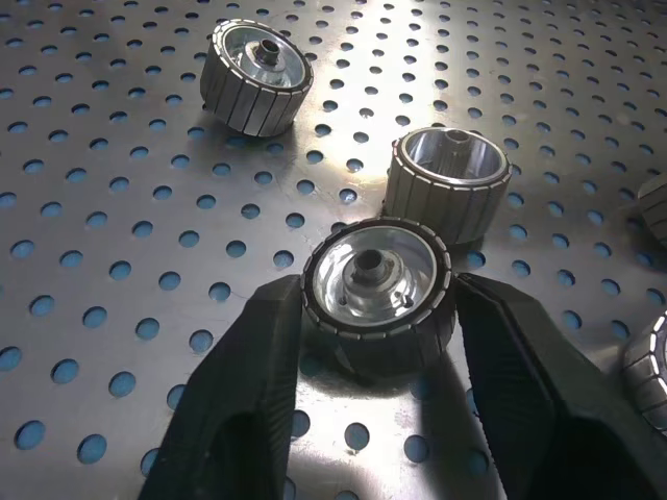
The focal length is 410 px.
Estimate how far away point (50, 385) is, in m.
0.098
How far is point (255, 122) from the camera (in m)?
0.139
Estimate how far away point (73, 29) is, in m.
0.178
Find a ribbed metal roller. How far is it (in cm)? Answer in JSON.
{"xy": [376, 281], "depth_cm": 9.7}
